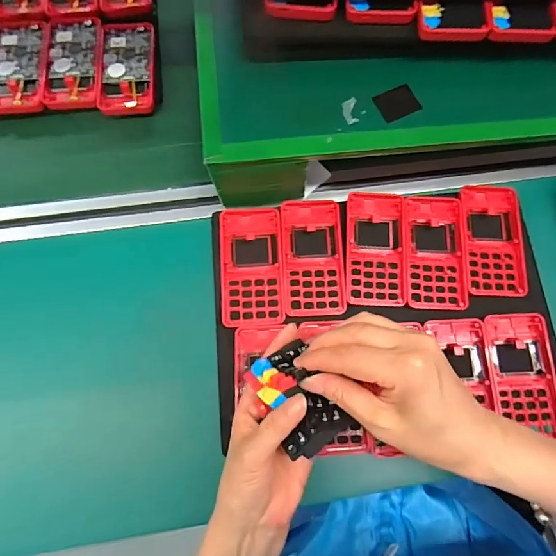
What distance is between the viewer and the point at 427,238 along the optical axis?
0.45 meters

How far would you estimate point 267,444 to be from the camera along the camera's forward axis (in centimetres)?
30.3

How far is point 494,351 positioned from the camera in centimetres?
40.9

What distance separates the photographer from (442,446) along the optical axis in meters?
0.26

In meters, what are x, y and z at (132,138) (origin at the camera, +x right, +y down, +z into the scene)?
(-0.187, -0.183, 0.552)

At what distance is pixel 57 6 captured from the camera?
53.8 centimetres

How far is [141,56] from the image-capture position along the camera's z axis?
1.674 ft

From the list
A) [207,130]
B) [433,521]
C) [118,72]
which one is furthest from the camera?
[118,72]

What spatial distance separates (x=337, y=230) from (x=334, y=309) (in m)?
0.08

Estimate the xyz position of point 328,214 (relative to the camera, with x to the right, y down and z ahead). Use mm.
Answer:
(56, -68, 444)

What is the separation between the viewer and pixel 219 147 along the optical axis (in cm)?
36.8

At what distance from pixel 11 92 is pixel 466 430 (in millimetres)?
587

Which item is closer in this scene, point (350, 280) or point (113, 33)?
point (350, 280)

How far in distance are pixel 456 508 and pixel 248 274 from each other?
1.055 ft

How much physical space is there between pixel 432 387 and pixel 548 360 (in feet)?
0.75

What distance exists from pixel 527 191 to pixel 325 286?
0.962 feet

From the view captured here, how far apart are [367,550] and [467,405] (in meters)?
0.21

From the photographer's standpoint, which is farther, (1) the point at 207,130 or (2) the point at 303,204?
(2) the point at 303,204

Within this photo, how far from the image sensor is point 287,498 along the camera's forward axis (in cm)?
32.7

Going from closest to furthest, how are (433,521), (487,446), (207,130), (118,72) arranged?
(487,446)
(207,130)
(433,521)
(118,72)

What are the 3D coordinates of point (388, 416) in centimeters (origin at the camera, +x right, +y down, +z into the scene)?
(7.3, 9.0, 27.1)

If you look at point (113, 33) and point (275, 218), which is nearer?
point (275, 218)

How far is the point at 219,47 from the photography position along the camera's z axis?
400 mm
